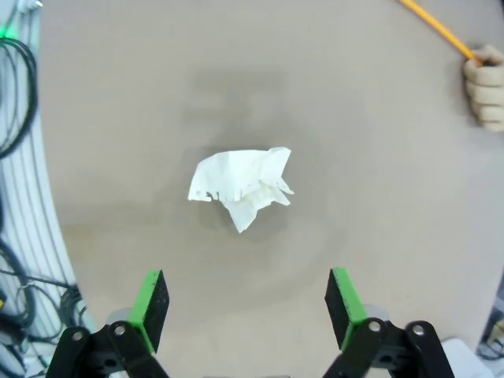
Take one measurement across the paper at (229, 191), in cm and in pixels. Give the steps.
Real size: about 8.1 cm
Edges: (188, 195), (288, 187)
Size in the image = sqrt((288 - 188)^2 + (195 - 187)^2) = 100 px
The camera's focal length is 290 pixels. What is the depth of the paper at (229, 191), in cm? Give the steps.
Depth = focal length * real size / size in the image = 290 * 8.1 / 100 = 23.5 cm
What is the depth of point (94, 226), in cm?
25.5
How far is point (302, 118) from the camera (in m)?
0.247
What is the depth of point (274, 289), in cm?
28.5
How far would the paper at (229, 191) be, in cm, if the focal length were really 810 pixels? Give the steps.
Depth = focal length * real size / size in the image = 810 * 8.1 / 100 = 65.6 cm
